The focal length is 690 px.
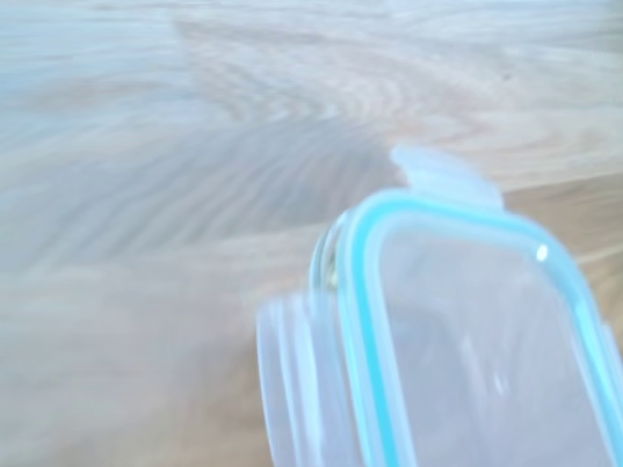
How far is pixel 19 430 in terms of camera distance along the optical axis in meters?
0.19

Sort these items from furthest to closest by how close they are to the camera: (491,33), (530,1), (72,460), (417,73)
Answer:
1. (530,1)
2. (491,33)
3. (417,73)
4. (72,460)

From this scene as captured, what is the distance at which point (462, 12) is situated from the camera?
1.499 ft

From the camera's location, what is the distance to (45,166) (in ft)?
0.77

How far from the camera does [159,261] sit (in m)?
0.24

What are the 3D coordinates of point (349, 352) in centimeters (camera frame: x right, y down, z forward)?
(1.1, 3.4, 20.0)

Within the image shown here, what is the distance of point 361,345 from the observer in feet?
0.66

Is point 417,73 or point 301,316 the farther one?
point 417,73

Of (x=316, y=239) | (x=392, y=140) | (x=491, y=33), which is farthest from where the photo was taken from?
(x=491, y=33)

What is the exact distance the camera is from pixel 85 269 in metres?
0.23

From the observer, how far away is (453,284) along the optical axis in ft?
0.88

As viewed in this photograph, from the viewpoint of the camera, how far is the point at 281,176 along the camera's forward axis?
0.30m

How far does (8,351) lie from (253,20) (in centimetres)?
19.6

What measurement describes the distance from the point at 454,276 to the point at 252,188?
88 millimetres

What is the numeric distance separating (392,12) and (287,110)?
129 millimetres

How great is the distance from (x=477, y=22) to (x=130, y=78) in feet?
0.90

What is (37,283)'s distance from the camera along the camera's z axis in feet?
0.71

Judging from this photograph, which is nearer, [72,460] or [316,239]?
[72,460]

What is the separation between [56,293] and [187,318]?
0.04 meters

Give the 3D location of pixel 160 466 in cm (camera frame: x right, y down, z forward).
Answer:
(-4.6, 7.1, 21.4)

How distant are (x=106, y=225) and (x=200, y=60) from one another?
0.10m

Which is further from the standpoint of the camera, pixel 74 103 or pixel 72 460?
pixel 74 103

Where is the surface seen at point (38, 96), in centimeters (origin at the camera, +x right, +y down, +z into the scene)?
(-9.5, -4.8, 24.4)
